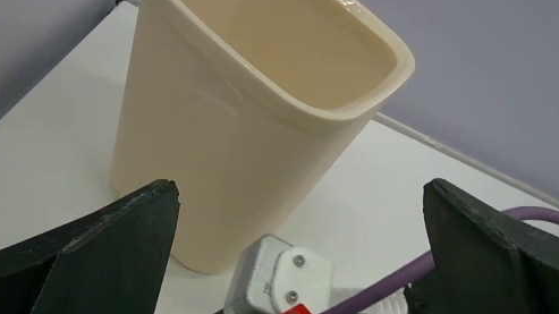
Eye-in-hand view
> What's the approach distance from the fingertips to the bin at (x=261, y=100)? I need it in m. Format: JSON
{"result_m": 0.120}
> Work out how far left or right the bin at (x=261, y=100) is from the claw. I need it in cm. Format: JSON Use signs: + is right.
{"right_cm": -3.1}
